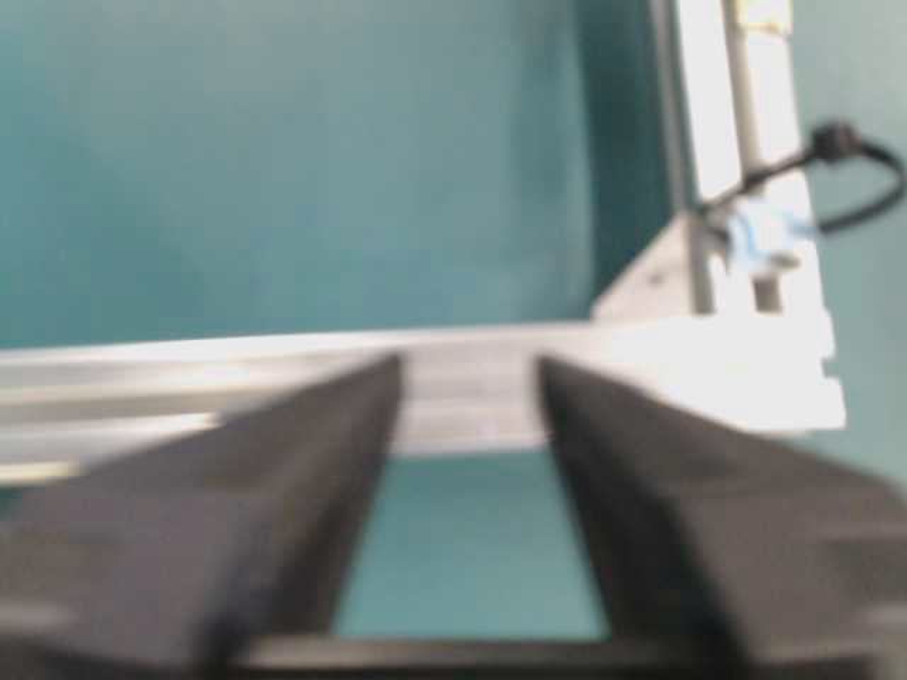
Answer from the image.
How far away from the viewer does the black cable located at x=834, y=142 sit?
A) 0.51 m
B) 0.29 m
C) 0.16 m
C) 0.16 m

